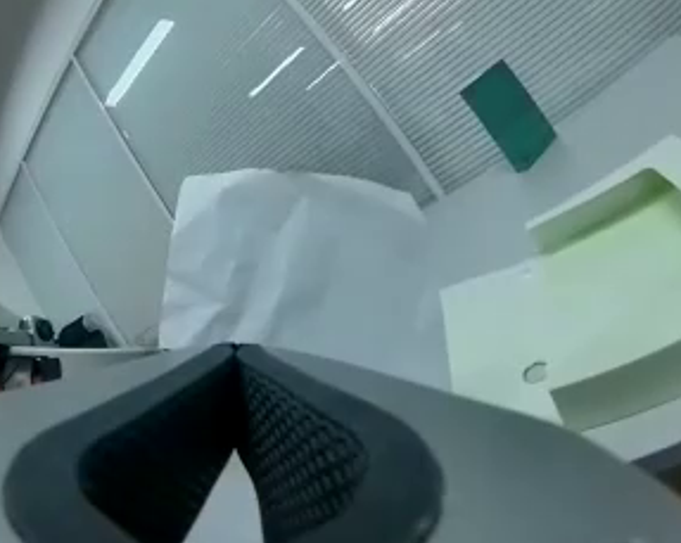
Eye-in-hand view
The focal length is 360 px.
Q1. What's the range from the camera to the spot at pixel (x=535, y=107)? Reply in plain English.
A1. 35.3 in, roughly.

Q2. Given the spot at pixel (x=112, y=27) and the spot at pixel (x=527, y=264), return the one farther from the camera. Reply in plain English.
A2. I think the spot at pixel (x=112, y=27).

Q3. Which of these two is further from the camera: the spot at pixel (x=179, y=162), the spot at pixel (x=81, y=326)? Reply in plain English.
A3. The spot at pixel (x=81, y=326), it's more distant.

